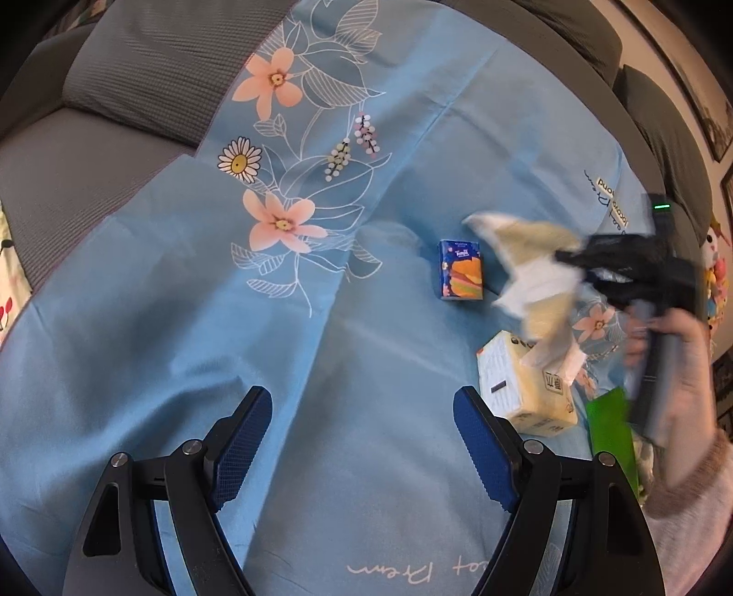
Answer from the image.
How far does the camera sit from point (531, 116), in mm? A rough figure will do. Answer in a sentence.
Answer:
Along the camera's viewing axis, point (531, 116) is 239 mm out.
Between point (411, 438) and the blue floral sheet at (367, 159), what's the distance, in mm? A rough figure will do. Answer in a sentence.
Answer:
Taking depth into account, point (411, 438) and the blue floral sheet at (367, 159) are 302 mm apart.
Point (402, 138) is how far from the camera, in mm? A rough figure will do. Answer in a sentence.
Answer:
The camera is separated from point (402, 138) by 286 mm.
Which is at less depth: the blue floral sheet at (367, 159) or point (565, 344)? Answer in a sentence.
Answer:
The blue floral sheet at (367, 159) and point (565, 344) differ in depth, and the closer of them is point (565, 344).
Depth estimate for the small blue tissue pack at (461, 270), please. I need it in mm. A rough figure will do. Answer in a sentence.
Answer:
The z-distance from the camera to the small blue tissue pack at (461, 270) is 320 mm.
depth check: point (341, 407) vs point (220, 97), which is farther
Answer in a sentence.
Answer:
Of point (341, 407) and point (220, 97), the camera is farther from point (220, 97).
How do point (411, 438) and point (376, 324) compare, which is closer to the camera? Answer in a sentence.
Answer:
Comparing point (411, 438) with point (376, 324), the nearer to the camera is point (411, 438).
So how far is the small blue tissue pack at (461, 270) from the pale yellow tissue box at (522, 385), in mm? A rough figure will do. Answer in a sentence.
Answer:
The distance of the small blue tissue pack at (461, 270) from the pale yellow tissue box at (522, 385) is about 157 mm.
